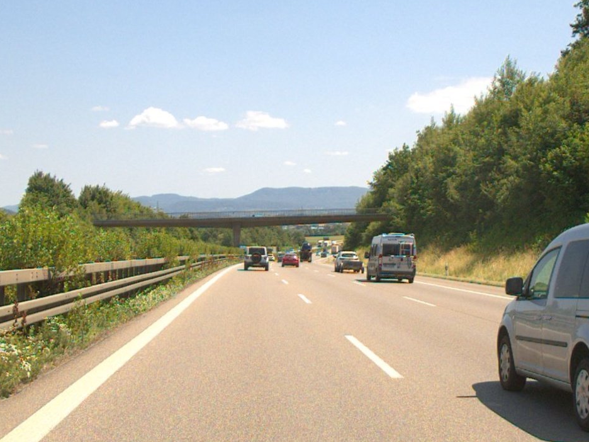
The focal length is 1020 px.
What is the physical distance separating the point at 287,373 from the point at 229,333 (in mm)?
5927

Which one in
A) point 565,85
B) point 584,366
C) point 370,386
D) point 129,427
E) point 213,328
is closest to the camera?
point 129,427

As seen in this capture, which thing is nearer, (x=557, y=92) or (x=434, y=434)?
(x=434, y=434)

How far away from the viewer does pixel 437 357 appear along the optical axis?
14917mm

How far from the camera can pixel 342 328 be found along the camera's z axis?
780 inches

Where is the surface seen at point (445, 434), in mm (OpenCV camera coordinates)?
(1260, 1700, 8513)

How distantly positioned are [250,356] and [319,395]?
381 cm

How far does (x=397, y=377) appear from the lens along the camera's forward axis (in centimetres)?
1229

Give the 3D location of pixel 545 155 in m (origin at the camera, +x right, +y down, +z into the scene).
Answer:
(17.56, -4.36, 71.67)

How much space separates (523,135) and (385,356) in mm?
63611

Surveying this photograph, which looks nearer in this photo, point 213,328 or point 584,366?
point 584,366

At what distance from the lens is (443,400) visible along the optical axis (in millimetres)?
10577

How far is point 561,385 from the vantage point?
32.3 ft

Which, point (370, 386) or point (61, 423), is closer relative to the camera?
point (61, 423)

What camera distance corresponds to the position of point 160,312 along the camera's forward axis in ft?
78.5

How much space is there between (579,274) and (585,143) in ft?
176

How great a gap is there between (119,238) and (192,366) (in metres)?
26.5

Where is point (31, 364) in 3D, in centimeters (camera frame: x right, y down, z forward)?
(-276, 144, 1058)

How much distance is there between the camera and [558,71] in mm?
75848

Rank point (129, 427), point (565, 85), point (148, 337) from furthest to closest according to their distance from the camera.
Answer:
1. point (565, 85)
2. point (148, 337)
3. point (129, 427)

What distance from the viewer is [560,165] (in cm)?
6843

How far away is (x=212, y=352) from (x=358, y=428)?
6.34 m

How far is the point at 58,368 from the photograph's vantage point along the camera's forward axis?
12.5m
